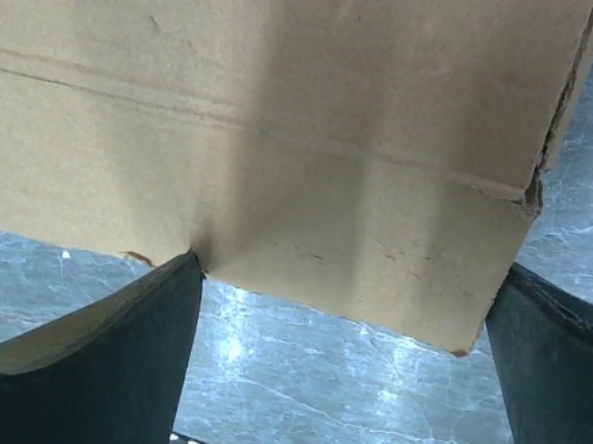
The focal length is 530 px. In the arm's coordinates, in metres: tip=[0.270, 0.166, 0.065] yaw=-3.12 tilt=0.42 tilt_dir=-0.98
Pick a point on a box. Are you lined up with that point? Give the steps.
Box: pixel (313, 83)
Going straight down, the gripper lands at: (338, 267)
Error right in the image ≈ -0.003 m
Error up in the image ≈ 0.055 m
Image right, in the arm's axes = (cos(yaw), sin(yaw)) = (cos(-3.12), sin(-3.12)) = (-1.000, -0.022)
Image up, in the arm's axes = (-sin(yaw), cos(yaw)) = (0.022, -1.000)
Move = error right × image right + error up × image up = -0.003 × (-1.000, -0.022) + 0.055 × (0.022, -1.000) = (0.004, -0.055) m
Target = tip + move = (0.270, 0.166) + (0.004, -0.055) = (0.274, 0.111) m
Distance to move = √(0.004² + (-0.055)²) = 0.055 m
Lined up (within 0.02 m)? 0.055 ≥ 0.02, so no
